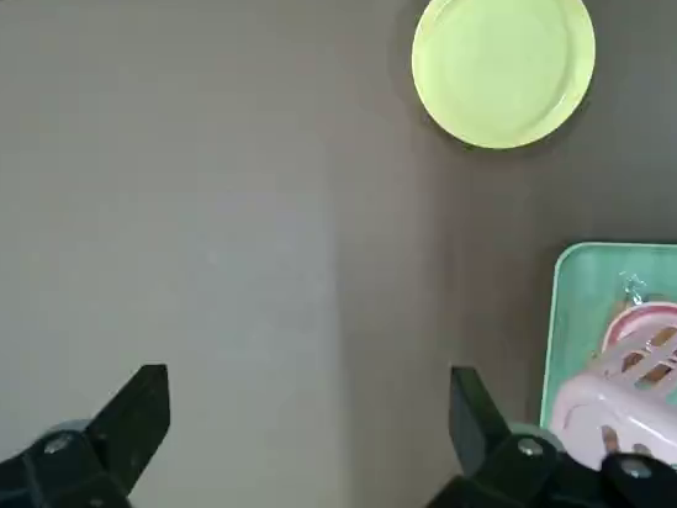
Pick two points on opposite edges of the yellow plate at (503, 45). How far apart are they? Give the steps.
Physical size ≈ 18.6 cm
Opposite edges: (412, 55), (594, 55)
Apparent size = 594 - 412 = 182 px
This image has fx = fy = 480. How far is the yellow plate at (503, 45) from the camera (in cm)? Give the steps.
Depth = focal length · physical size / apparent size = 480 · 18.6 / 182 = 49.1 cm
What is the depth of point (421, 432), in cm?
57.3
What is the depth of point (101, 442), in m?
0.11
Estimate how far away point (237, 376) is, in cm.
57.7
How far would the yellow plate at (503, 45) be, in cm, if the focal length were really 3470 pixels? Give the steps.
Depth = focal length · physical size / apparent size = 3470 · 18.6 / 182 = 354.6 cm
